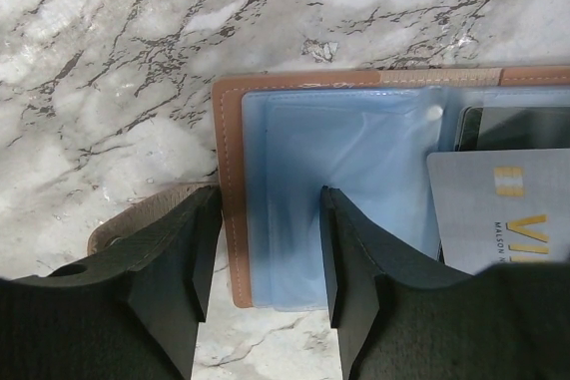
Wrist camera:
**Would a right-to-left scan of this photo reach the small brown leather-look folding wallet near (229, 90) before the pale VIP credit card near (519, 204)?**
No.

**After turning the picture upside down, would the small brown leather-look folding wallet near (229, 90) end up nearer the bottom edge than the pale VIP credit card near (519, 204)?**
Yes.

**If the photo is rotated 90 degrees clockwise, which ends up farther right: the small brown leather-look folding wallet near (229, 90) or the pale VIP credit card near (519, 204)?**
The small brown leather-look folding wallet.

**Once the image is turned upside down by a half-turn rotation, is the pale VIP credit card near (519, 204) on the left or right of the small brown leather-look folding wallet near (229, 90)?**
Left.

